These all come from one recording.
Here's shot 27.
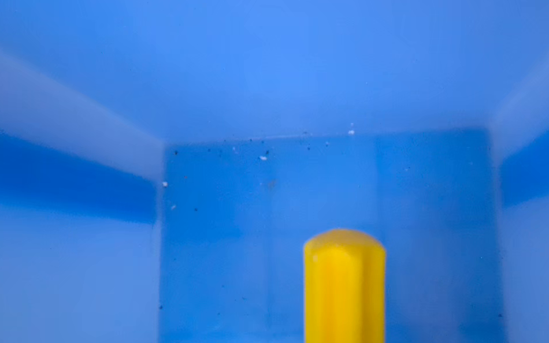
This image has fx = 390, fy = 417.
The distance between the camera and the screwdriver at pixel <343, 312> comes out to 7.9 centimeters.
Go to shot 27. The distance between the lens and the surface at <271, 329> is 14.0 centimeters.
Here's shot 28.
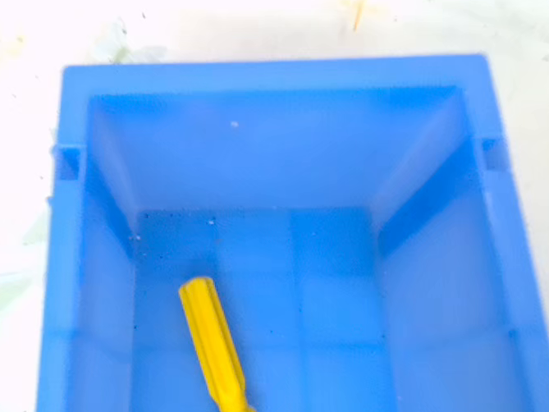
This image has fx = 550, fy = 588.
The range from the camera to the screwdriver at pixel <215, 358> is 25.6 centimeters.
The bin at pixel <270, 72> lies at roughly 20.0 centimeters from the camera.
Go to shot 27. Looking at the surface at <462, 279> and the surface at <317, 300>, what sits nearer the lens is the surface at <317, 300>.
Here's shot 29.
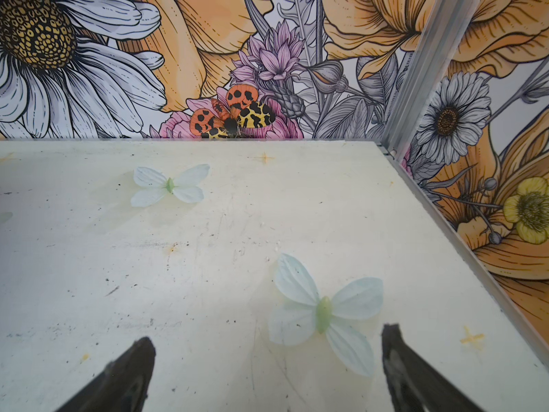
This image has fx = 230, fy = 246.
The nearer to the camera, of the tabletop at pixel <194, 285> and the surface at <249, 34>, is the tabletop at pixel <194, 285>.
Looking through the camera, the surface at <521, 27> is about 26.1 centimeters away.
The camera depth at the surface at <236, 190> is 30.4 centimeters.
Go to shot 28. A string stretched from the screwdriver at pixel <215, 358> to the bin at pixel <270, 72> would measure 12.7 centimeters.
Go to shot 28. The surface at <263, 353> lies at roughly 27.5 centimeters from the camera.
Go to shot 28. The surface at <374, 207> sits 29.6 centimeters from the camera.
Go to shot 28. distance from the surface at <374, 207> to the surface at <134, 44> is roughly 16.5 centimeters
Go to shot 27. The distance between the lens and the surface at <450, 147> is 13.3 centimeters.
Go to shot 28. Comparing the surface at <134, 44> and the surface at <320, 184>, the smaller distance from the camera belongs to the surface at <320, 184>.
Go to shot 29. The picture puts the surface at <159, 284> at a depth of 20.6 centimeters.
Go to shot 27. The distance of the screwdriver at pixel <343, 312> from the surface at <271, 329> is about 6.8 centimeters.
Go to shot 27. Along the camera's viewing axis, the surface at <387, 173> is 13.8 centimeters out.
